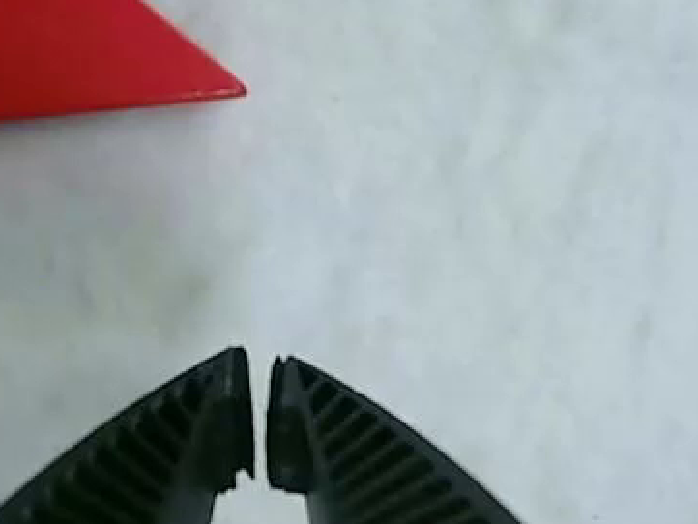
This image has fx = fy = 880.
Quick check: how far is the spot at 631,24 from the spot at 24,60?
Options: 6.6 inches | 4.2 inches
4.2 inches

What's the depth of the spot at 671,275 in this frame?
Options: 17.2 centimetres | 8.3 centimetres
17.2 centimetres

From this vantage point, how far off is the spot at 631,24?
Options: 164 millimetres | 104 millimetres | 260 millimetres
164 millimetres

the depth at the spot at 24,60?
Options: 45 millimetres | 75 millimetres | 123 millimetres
123 millimetres

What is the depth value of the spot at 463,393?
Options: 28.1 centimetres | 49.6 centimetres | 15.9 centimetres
15.9 centimetres

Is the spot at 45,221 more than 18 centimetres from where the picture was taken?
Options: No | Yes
No

